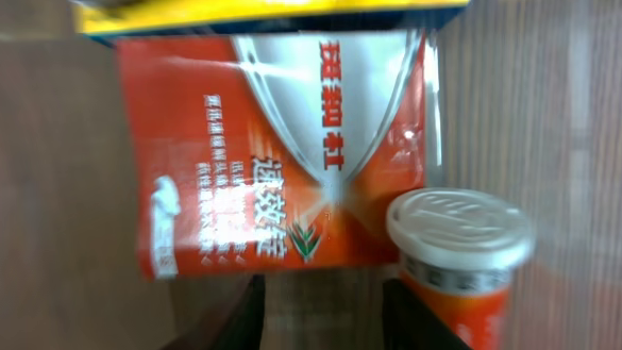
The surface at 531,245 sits 5.2 inches from the camera.
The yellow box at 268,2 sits 3.6 inches from the camera.
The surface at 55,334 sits 5.8 inches from the camera.
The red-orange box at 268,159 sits 3.8 inches from the camera.
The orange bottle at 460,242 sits 3.1 inches from the camera.
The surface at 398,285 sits 3.3 inches from the camera.
